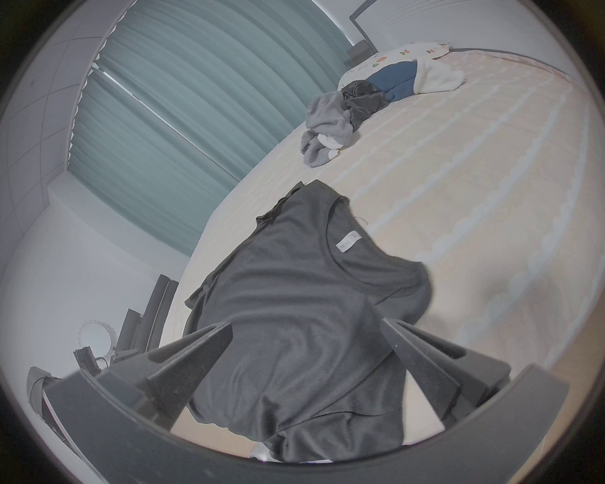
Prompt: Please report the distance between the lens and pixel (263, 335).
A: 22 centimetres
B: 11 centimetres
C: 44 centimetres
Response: A

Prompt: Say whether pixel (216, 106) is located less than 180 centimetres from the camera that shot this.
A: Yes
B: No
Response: A

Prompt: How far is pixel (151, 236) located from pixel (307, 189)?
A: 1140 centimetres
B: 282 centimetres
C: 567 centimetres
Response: B

